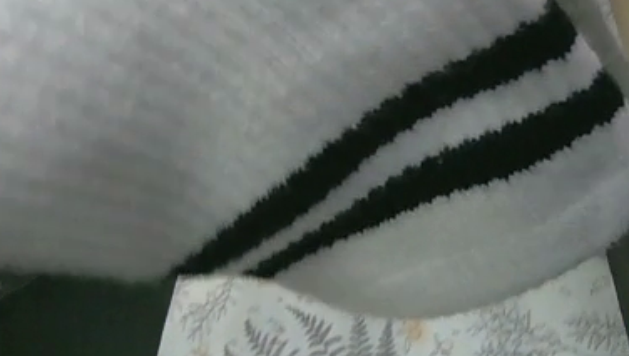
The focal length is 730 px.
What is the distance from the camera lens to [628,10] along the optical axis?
220 millimetres

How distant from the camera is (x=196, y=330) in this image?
0.480 metres

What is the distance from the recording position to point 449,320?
397 millimetres

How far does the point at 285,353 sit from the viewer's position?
0.442m

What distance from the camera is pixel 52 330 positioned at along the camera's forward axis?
0.328 ft

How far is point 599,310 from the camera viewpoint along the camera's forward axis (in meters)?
0.359

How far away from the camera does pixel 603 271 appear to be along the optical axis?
36.4cm

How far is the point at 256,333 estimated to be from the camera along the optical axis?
457 millimetres

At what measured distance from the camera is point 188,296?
0.493 metres
